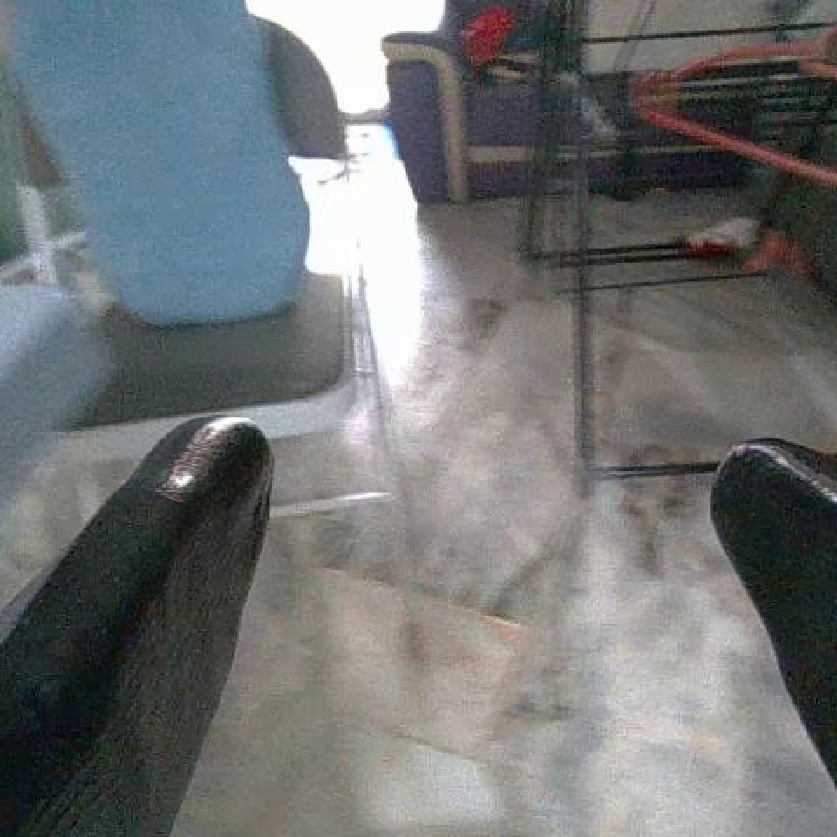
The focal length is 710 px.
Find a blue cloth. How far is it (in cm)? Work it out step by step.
Position in the image: (190, 217)
Edges: (69, 175), (275, 123)
Span in the image = √((275 − 69)² + (175 − 123)²) = 212 px
Actual span ≈ 25.2 cm
Distance from the camera = focal length × actual span / span in the image = 710 × 25.2 / 212 = 84.4 cm
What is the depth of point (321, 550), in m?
1.15
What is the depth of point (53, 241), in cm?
91.9
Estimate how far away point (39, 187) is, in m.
0.90
